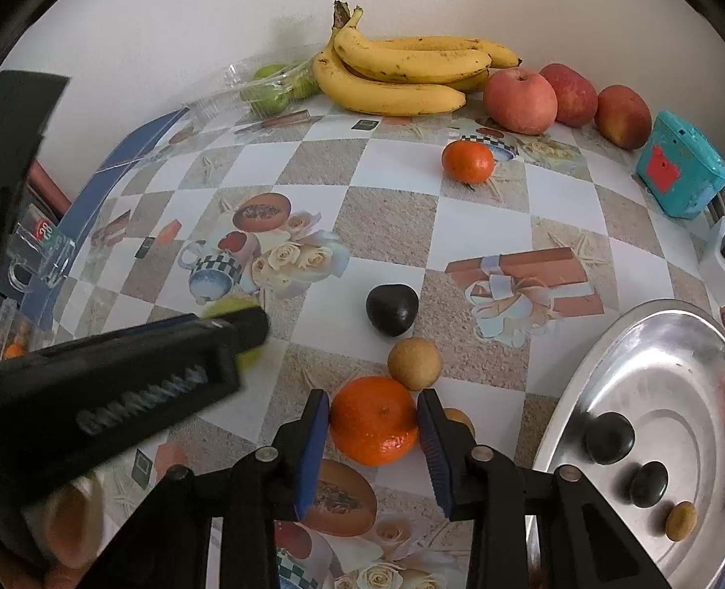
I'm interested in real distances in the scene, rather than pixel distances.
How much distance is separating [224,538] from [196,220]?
25.9 cm

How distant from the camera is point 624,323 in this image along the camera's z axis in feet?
0.36

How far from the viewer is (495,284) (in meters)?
0.17

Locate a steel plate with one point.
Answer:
[706,356]

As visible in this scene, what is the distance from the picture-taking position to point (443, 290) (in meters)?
0.17

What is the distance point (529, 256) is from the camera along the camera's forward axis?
0.17 m

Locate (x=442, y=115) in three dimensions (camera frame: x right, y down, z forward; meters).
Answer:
(0.079, -0.183, 0.259)

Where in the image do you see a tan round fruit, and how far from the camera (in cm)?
[414,364], 13.2 cm

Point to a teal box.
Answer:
[681,165]

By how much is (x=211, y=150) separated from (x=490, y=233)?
0.31m

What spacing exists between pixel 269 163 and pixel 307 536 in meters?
0.29

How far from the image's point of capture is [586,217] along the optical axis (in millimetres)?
178

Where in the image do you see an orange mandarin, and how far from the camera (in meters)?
(374, 420), 0.115 meters

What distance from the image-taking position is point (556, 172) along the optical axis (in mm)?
202

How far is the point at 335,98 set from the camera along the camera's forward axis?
269 mm

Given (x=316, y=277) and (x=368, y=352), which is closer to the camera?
(x=368, y=352)

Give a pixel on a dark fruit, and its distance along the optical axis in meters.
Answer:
[392,310], 0.150 meters

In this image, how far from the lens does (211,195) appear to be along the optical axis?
0.25 m

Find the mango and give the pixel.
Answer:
(227,307)

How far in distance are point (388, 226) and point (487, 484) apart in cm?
16.6

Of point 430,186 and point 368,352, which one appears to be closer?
point 368,352

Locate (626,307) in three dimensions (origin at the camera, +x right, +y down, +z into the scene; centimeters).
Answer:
(17.4, 0.4, 14.2)
